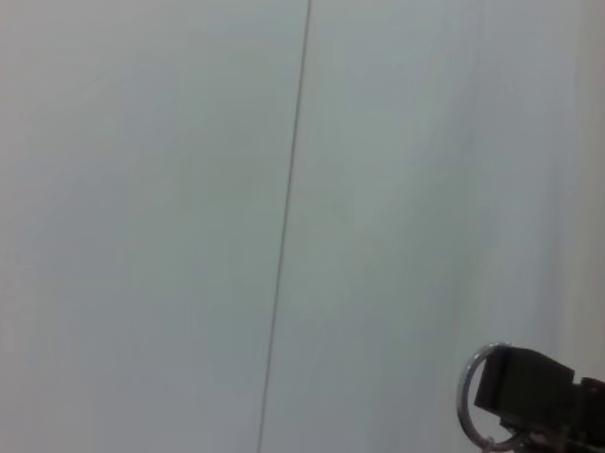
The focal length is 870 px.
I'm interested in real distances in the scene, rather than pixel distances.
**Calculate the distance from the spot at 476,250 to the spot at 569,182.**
0.373 m

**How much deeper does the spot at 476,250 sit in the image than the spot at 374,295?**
0.206 m

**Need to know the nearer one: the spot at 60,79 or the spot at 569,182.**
The spot at 60,79

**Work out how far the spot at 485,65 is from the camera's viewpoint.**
1.062 m

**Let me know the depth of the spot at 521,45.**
1.162 m

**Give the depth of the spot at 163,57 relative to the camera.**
0.589 m

